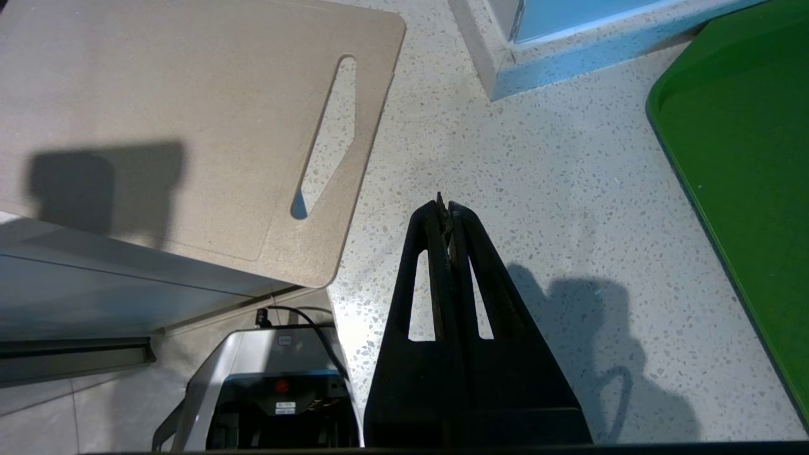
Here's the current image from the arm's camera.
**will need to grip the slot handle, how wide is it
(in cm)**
3.0

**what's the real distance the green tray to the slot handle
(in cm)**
31.2

